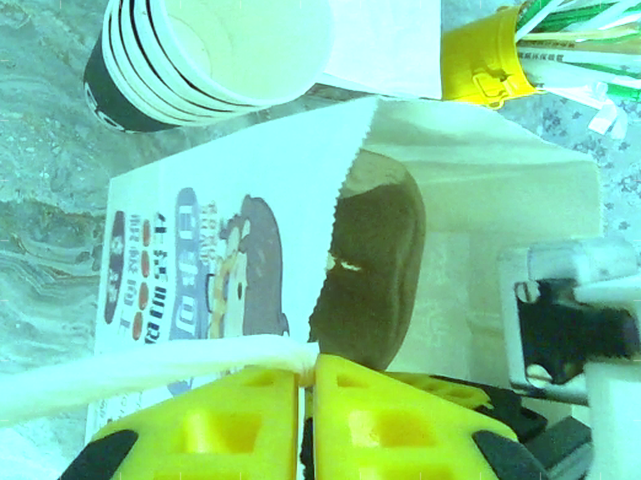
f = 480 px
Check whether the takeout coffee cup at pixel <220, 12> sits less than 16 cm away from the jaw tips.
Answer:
no
